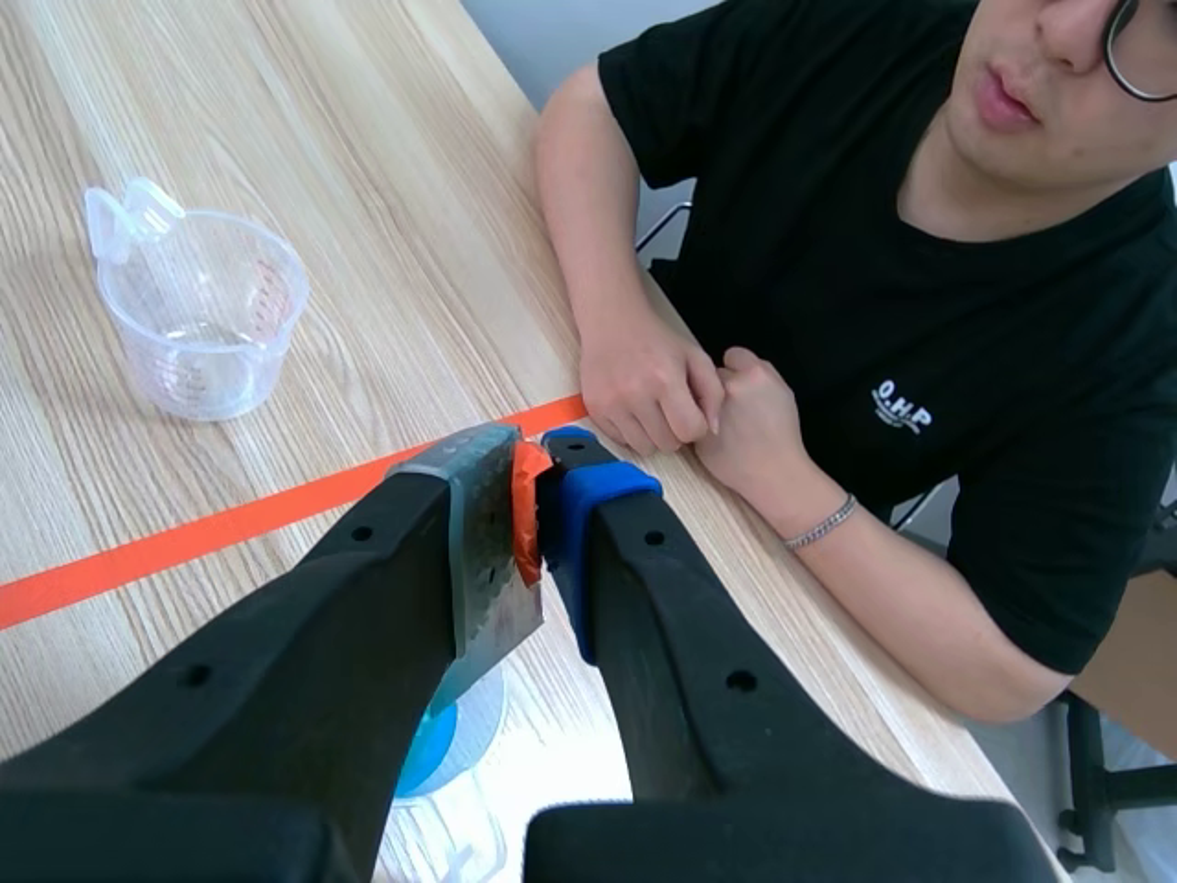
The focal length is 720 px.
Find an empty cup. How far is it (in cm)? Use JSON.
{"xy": [201, 315], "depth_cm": 43.0}
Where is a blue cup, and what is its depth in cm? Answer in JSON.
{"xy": [431, 745], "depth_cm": 35.2}
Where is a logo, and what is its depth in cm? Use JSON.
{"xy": [903, 405], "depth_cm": 57.9}
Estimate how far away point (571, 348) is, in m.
0.572
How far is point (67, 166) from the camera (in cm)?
44.6
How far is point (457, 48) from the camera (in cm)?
69.9
